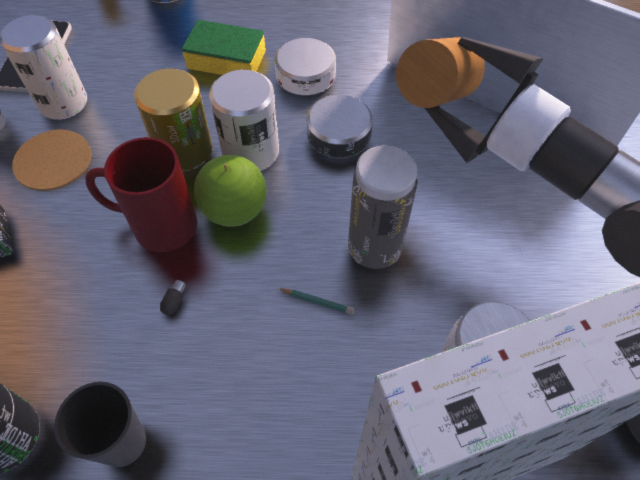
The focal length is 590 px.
At full length, the mug at column 153, row 209 measures close to 0.13 m.
Out of the mug at column 153, row 209 and the sponge at column 223, row 48, the one further from the camera is the sponge.
